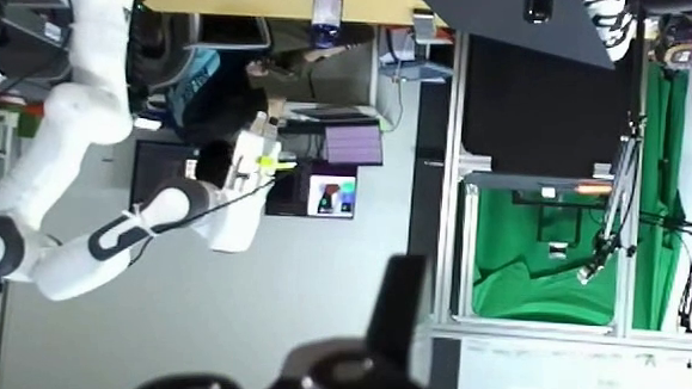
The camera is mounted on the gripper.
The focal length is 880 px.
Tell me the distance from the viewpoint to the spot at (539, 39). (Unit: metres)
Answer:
~2.003 metres
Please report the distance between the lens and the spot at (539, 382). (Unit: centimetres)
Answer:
~394.0 centimetres
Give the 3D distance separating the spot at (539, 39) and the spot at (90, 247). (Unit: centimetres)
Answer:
~106.6 centimetres
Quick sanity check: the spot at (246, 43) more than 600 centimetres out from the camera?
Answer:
no
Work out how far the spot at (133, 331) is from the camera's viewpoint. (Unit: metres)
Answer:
~4.775 metres
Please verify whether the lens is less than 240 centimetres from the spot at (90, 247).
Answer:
yes
